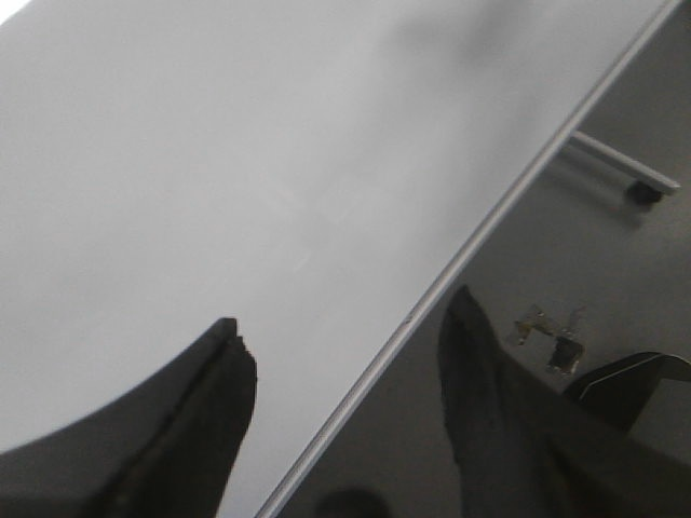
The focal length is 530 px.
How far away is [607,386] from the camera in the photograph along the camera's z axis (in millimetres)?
922

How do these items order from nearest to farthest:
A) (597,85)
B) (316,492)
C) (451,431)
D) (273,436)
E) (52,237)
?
(451,431)
(52,237)
(273,436)
(597,85)
(316,492)

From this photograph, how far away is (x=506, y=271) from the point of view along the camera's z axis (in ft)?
3.774

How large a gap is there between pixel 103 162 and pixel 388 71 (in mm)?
194

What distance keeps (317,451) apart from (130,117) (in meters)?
0.281

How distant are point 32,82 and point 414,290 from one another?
0.298 metres

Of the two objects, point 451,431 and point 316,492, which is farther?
point 316,492

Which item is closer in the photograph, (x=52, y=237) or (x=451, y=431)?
(x=451, y=431)

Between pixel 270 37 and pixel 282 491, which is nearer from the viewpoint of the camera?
pixel 270 37

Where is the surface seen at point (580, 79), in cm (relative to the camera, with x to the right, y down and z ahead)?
(21.4, -14.2, 48.7)

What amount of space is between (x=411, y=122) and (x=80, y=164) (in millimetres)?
224

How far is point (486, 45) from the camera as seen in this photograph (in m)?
0.411

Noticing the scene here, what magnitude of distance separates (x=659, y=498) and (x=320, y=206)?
1.018 ft

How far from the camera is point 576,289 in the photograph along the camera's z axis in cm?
111.3

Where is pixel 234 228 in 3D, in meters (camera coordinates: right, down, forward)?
(-0.070, -0.004, 0.331)

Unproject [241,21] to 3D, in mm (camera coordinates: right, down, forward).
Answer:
(-60, -122, 304)

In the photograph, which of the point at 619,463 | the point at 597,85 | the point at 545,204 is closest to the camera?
the point at 619,463

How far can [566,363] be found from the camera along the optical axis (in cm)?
105.7

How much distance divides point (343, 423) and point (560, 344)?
30.88 inches

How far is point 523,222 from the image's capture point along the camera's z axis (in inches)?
46.79

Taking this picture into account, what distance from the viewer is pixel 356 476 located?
1.028 meters

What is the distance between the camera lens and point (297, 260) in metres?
0.364

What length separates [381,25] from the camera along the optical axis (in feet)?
1.161
